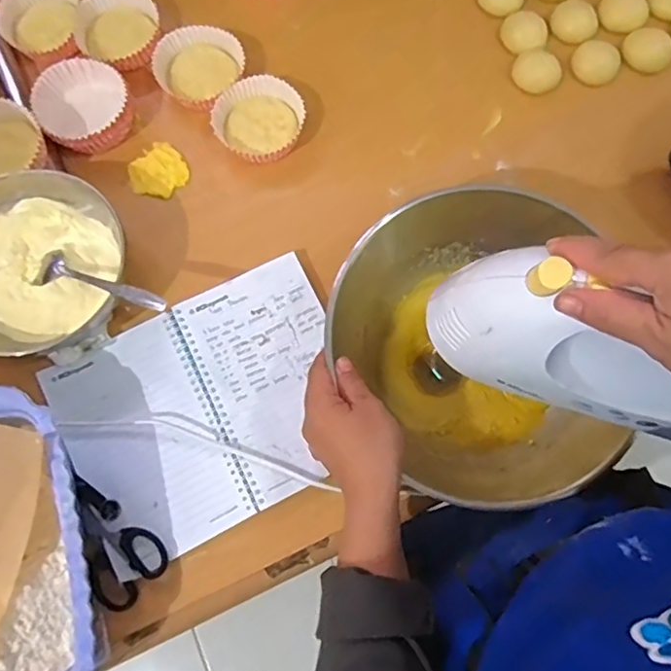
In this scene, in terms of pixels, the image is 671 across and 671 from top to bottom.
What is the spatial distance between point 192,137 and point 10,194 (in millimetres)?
183

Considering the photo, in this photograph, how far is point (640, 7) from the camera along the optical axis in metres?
0.630

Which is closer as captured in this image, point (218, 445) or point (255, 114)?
point (218, 445)

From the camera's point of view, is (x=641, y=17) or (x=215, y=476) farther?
(x=641, y=17)

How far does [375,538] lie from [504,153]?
0.424 meters

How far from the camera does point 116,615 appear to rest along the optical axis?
0.514 m

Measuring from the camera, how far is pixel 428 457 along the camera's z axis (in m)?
0.514

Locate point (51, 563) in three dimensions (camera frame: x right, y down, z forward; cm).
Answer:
(-22.7, 18.2, 49.2)

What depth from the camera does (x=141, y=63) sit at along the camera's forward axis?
643mm

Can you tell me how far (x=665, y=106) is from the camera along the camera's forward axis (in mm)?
618

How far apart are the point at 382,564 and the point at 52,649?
0.287 metres

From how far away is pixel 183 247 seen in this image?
60.0 centimetres

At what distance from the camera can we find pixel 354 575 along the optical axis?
38.1cm

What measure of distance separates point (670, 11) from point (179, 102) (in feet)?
1.873

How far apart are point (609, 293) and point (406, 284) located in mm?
290

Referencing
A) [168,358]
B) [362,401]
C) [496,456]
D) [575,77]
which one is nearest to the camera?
[362,401]

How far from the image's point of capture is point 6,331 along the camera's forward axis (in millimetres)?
555

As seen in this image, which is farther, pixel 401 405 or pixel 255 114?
pixel 255 114

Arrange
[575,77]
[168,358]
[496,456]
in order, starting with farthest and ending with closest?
[575,77]
[168,358]
[496,456]

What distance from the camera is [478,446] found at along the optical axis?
526 mm

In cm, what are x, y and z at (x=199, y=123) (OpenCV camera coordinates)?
(-14.5, -22.8, 62.6)

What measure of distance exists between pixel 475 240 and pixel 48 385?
422 mm

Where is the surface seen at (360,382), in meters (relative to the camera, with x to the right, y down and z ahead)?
(0.020, 0.036, 0.453)
